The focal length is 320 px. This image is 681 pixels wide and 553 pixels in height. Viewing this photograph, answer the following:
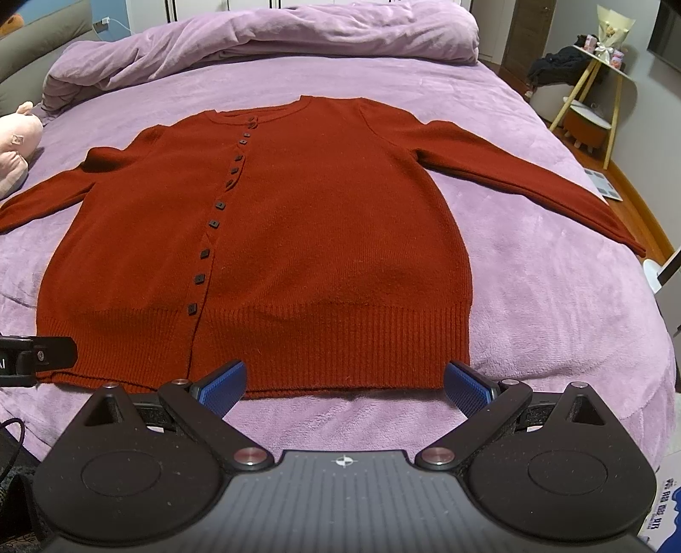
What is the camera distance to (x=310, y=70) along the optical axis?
627mm

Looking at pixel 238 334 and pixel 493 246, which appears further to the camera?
pixel 493 246

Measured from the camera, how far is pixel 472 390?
101 mm

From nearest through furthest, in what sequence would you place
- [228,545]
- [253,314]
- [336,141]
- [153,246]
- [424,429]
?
[228,545] < [424,429] < [253,314] < [153,246] < [336,141]

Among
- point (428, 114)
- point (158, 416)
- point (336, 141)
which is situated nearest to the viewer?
point (158, 416)

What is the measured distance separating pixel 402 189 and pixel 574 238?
218 millimetres

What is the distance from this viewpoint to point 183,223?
29.6 cm

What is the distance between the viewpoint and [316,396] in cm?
22.2

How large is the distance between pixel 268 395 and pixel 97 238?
0.909 feet

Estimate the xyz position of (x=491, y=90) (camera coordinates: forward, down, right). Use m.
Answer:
(0.591, -0.474, 0.352)

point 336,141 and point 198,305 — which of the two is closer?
point 198,305

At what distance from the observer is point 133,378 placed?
0.690 ft

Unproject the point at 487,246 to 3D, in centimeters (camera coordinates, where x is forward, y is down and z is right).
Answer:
(28.6, -4.0, 13.9)

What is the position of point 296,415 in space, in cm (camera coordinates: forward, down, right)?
(21.3, 9.1, -3.5)

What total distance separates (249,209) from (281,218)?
40 mm

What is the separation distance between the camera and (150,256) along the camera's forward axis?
0.270 meters

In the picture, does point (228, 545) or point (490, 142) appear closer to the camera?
point (228, 545)

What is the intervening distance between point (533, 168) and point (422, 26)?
2.134 feet

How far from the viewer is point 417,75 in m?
0.622

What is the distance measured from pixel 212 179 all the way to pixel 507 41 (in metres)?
3.833

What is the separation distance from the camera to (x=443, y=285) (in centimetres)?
25.2

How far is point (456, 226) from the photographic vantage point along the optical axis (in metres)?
0.285

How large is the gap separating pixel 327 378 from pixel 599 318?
10.49 inches
